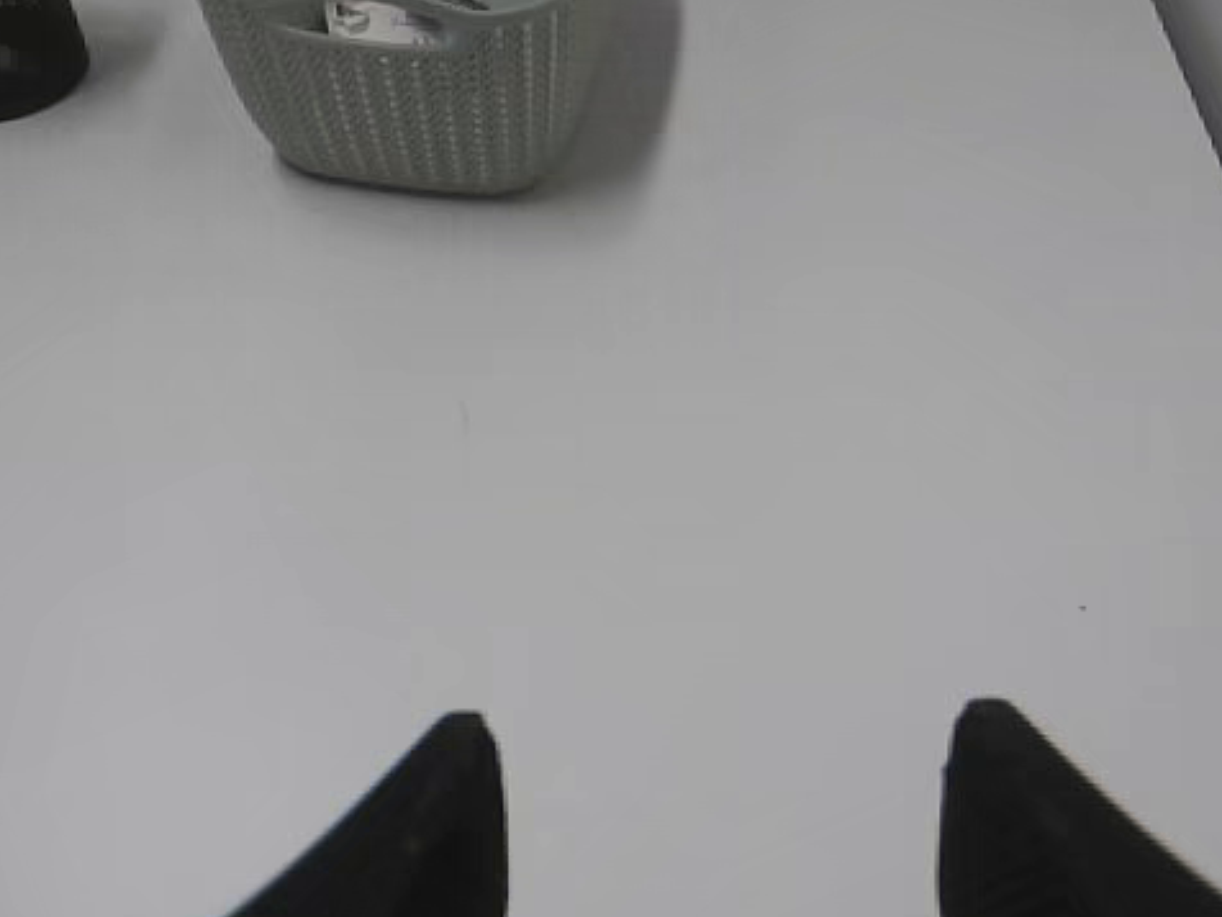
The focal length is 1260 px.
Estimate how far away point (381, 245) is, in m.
0.50
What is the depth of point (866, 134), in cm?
56.1
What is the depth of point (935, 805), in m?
0.37
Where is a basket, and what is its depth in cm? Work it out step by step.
Pixel: (473, 111)
Endpoints: (234, 82), (589, 82)
Apparent size = 589 - 234 = 355 px
Physical size ~ 13.3 cm
Depth = focal length * physical size / apparent size = 1260 * 13.3 / 355 = 47.2 cm
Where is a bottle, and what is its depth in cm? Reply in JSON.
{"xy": [1, 39], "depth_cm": 51.4}
